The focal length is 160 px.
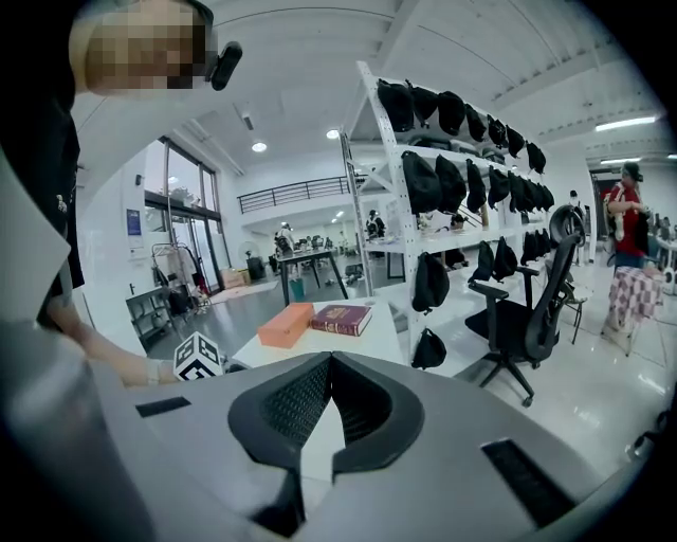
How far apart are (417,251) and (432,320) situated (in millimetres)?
384

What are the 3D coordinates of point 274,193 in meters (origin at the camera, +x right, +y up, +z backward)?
(-2.205, 2.747, -5.112)

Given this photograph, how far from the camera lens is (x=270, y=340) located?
0.572m

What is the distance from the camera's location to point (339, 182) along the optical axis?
553.2 cm

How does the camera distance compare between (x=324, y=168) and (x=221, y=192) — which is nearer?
(x=221, y=192)

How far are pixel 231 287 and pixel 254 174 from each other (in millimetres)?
4012

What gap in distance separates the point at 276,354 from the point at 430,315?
755 mm

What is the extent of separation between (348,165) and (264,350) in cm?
126.1

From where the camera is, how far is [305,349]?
530mm

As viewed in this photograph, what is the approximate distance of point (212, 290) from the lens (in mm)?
3855

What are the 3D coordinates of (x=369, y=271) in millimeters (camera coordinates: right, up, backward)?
(253, -5, -1213)

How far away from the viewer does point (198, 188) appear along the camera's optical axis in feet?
11.688

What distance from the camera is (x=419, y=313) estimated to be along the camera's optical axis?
0.681 metres

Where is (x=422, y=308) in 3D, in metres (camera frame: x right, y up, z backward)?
(0.372, -0.164, -0.636)

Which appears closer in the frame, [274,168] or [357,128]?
[357,128]

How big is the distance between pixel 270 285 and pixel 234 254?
216.7cm

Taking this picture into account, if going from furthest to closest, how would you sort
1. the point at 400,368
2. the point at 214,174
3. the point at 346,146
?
1. the point at 214,174
2. the point at 346,146
3. the point at 400,368

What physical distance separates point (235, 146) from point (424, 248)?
6.047 meters

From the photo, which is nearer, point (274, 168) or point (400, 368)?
point (400, 368)

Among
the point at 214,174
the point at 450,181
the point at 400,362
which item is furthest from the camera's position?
the point at 214,174

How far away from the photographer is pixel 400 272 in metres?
2.848

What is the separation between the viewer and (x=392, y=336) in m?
0.514

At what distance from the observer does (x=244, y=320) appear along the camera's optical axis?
7.400 ft
